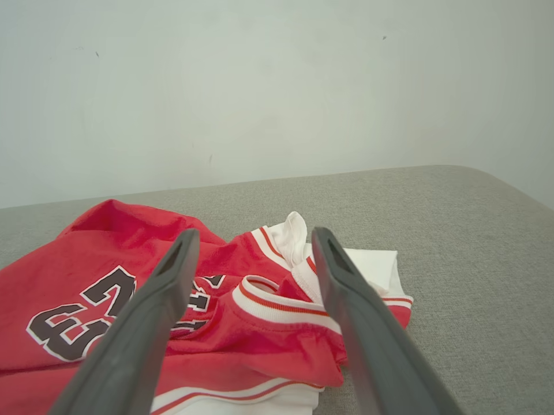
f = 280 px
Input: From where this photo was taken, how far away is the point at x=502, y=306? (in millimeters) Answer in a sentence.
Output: The estimated depth of the point at x=502, y=306 from the camera is 218 millimeters.
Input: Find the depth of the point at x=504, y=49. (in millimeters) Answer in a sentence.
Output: The z-distance from the camera to the point at x=504, y=49 is 563 millimeters.
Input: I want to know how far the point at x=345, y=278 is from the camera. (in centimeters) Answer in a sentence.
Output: In camera coordinates, the point at x=345, y=278 has a depth of 8.4 centimeters.
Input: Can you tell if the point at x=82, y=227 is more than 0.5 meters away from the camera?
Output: No
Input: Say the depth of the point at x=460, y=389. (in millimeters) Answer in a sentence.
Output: The camera sees the point at x=460, y=389 at a depth of 168 millimeters.
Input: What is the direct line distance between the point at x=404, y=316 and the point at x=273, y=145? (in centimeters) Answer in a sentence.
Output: Measured in 3D, the distance from the point at x=404, y=316 to the point at x=273, y=145 is 51.2 centimeters.
